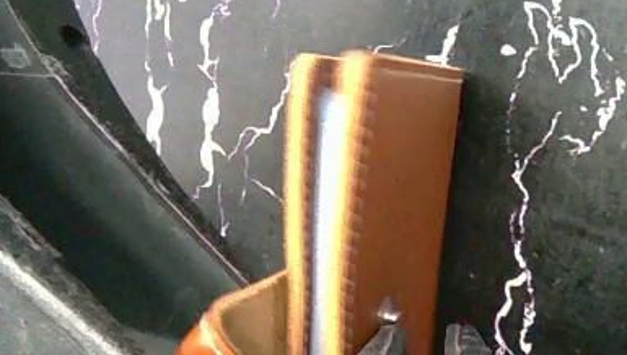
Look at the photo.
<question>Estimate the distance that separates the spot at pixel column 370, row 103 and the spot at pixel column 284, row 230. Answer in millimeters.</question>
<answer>roughly 99 mm</answer>
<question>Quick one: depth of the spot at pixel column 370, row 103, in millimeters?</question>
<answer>roughly 151 mm</answer>
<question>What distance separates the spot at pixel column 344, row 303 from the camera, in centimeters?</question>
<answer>roughly 15 cm</answer>
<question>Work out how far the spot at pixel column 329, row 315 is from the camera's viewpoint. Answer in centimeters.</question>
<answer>roughly 15 cm</answer>
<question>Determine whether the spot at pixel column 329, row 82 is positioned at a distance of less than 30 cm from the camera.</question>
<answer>yes</answer>
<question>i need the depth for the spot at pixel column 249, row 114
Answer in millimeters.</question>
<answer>roughly 249 mm</answer>
